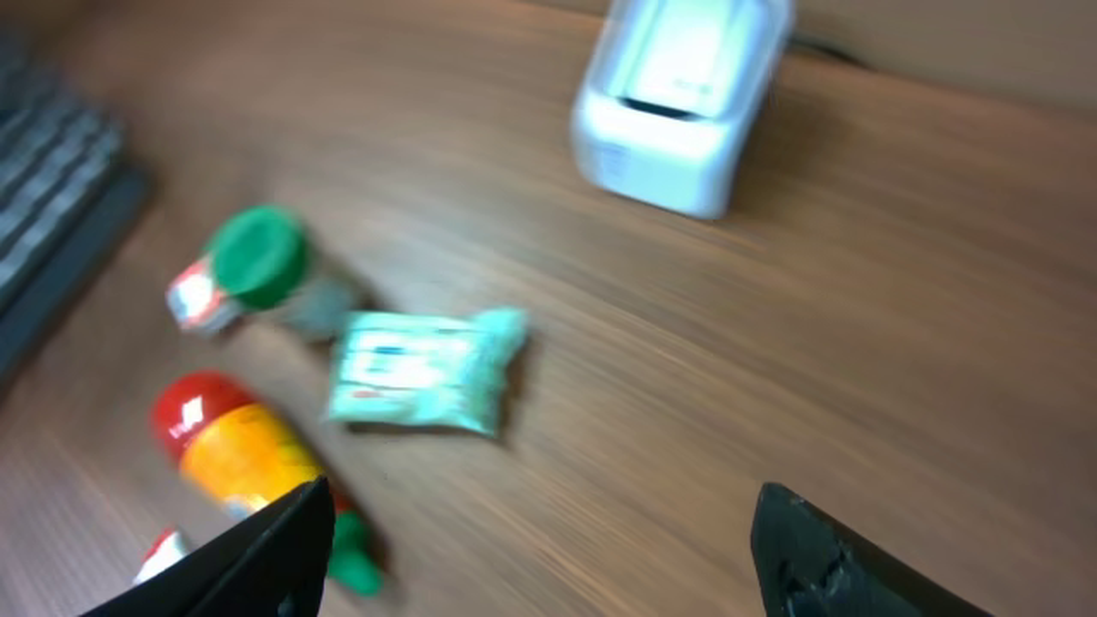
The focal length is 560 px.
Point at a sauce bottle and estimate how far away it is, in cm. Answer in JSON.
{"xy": [237, 453], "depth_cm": 31.8}
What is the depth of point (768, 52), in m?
0.319
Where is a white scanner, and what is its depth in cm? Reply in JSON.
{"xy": [688, 52], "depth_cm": 32.6}
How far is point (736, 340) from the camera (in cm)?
32.6
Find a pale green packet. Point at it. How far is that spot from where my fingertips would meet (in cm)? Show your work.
Where the fingertips would meet: pixel (541, 511), depth ≈ 9.5 cm
Pale green packet: pixel (417, 365), depth ≈ 33.9 cm
Ahead = object depth − fingertip depth = 33.9 − 9.5 = 24.4 cm
Right of the fingertips ≈ -7.6 cm
Down from the fingertips ≈ 0.1 cm
Straight-line distance = √(ahead² + right² + down²) = √(24.4² + (-7.6)² + 0.1²) = 25.6 cm
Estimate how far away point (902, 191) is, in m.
0.337
